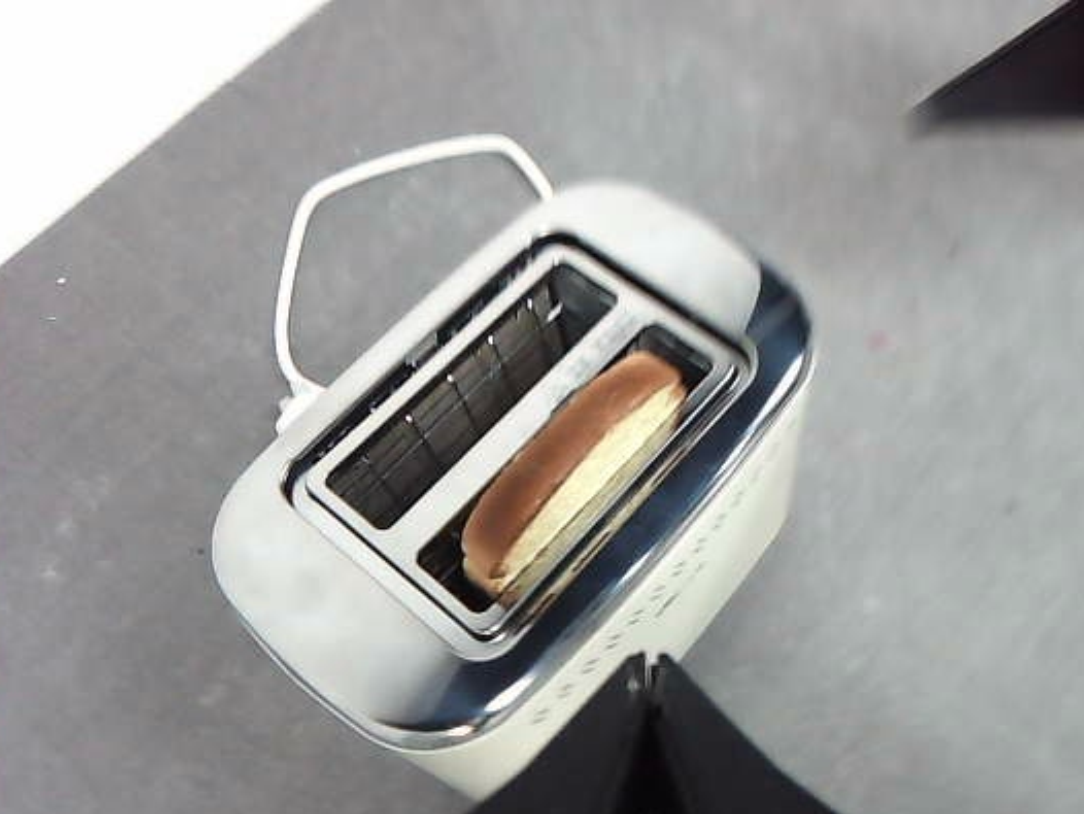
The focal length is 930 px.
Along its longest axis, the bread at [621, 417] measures 11.5cm.
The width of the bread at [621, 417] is 3.8cm.
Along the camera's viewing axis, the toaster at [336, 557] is 35.3cm out.
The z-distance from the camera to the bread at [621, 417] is 36.0cm.
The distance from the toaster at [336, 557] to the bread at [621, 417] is 12.0cm.
